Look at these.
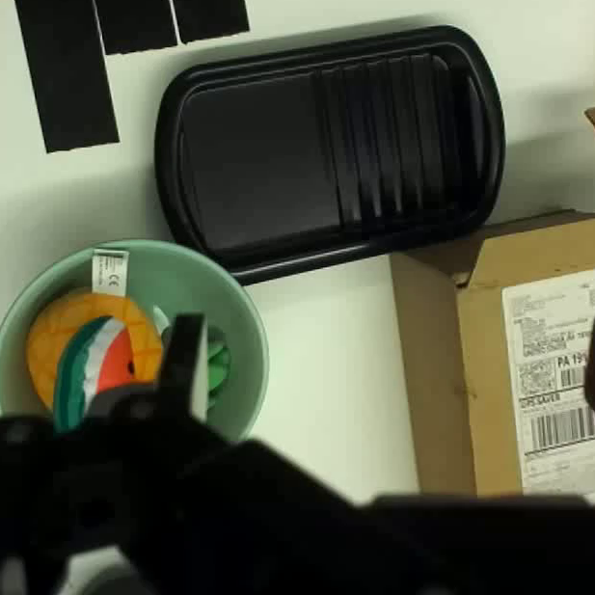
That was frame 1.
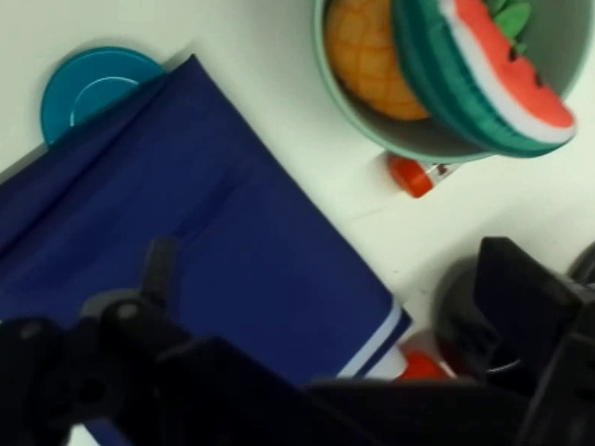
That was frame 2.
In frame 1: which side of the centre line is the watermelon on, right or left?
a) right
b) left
b
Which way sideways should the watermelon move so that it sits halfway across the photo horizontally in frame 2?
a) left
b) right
a
